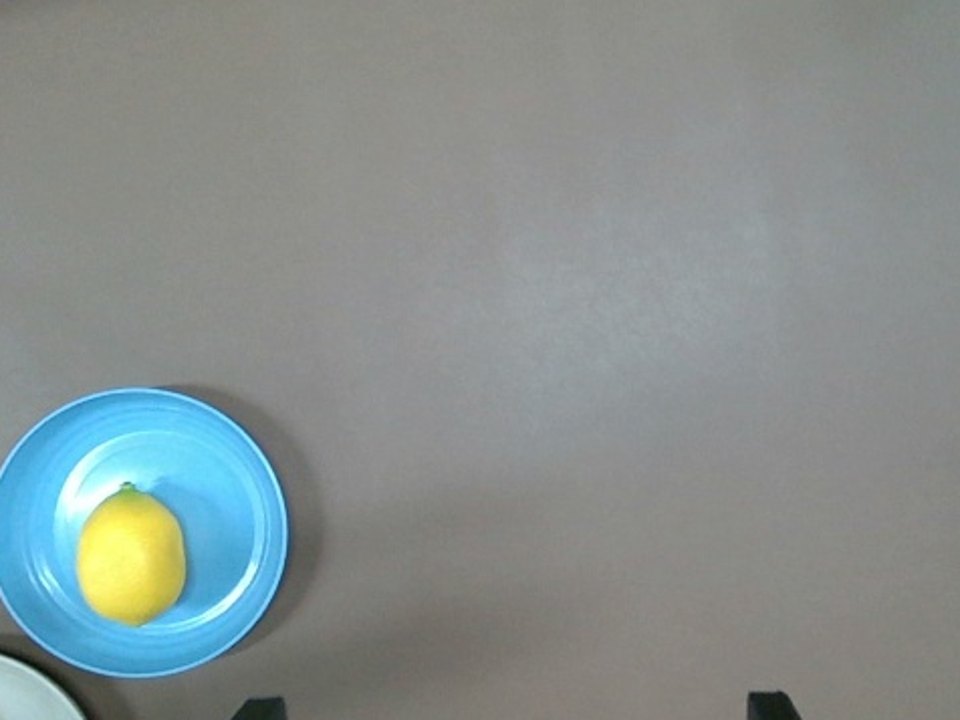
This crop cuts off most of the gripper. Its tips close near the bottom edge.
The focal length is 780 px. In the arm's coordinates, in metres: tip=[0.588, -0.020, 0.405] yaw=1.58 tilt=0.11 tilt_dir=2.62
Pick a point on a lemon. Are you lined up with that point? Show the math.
Lemon: at (130, 563)
Where the gripper would land: (519, 493)
Gap right in the picture ≈ -0.245 m
Gap up in the picture ≈ -0.032 m
Picture right, in the arm's axes = (cos(yaw), sin(yaw)) = (cos(1.58), sin(1.58)) = (-0.009, 1.000)
Picture up, in the arm's axes = (-sin(yaw), cos(yaw)) = (-1.000, -0.009)
Move = gap right × picture right + gap up × picture up = -0.245 × (-0.009, 1.000) + (-0.032) × (-1.000, -0.009) = (0.034, -0.245) m
Goal = tip + move = (0.588, -0.020) + (0.034, -0.245) = (0.622, -0.265) m
Distance to move = √(0.034² + (-0.245)²) = 0.247 m
Lined up (within 0.02 m)? 0.247 ≥ 0.02, so no
